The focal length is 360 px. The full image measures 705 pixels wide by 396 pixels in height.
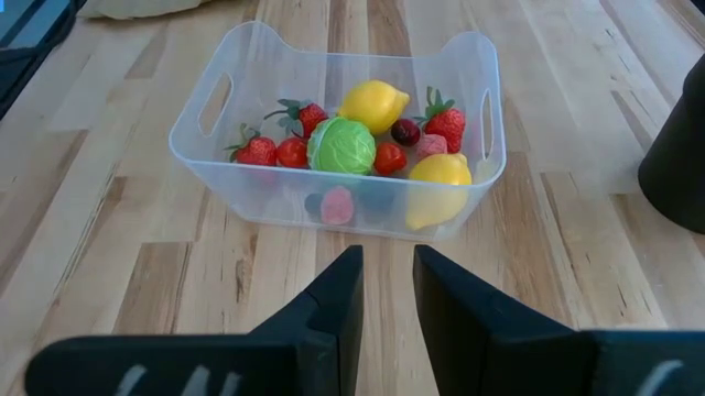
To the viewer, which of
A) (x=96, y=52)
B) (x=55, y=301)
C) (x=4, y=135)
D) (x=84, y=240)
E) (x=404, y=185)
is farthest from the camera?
(x=96, y=52)

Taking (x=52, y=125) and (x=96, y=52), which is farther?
(x=96, y=52)

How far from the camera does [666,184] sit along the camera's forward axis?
252 millimetres

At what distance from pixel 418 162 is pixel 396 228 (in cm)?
6.9

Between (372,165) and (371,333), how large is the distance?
12.4 cm

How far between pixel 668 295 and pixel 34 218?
1.523ft

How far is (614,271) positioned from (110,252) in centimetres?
35.8

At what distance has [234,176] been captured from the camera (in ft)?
0.714

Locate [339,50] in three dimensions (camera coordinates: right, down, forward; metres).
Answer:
(-0.020, -0.160, 0.383)

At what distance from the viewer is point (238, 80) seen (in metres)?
0.294

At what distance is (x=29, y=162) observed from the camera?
1.029ft

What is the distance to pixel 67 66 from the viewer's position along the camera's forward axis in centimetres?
38.5

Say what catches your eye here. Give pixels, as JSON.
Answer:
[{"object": "clear tupperware", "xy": [342, 143]}]

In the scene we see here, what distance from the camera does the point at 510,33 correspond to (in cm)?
38.8

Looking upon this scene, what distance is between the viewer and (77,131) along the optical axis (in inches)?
13.08

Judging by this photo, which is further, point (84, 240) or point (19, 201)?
point (19, 201)

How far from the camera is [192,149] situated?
24.1cm

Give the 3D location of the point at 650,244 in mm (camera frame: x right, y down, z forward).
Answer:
(206, 32, 251)
